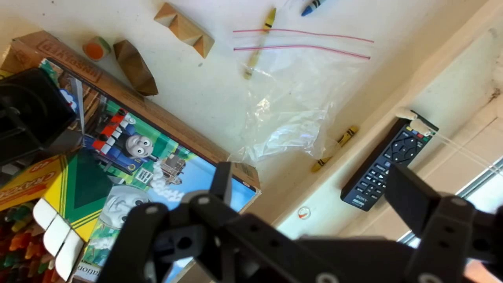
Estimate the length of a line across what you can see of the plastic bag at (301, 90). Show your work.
Physical span: about 14.2 cm
Edge pixels: (300, 151), (303, 31)
Span in pixels = sqrt((303 - 300)^2 + (151 - 31)^2) = 120 px
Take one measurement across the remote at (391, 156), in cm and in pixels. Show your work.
Physical span: about 11.2 cm
Edge pixels: (352, 204), (413, 130)
Span in pixels = sqrt((413 - 352)^2 + (204 - 130)^2) = 96 px
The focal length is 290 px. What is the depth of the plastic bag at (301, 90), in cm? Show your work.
Depth = focal length * physical span / span in pixels = 290 * 14.2 / 120 = 34.3 cm
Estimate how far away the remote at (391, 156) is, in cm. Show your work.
Depth = focal length * physical span / span in pixels = 290 * 11.2 / 96 = 33.8 cm
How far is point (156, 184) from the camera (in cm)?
32.9
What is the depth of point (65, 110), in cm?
26.9
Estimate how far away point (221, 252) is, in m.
0.10
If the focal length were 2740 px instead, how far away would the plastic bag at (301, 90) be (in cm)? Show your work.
Depth = focal length * physical span / span in pixels = 2740 * 14.2 / 120 = 324.2 cm
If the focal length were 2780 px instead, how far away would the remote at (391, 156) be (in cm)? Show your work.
Depth = focal length * physical span / span in pixels = 2780 * 11.2 / 96 = 324.3 cm
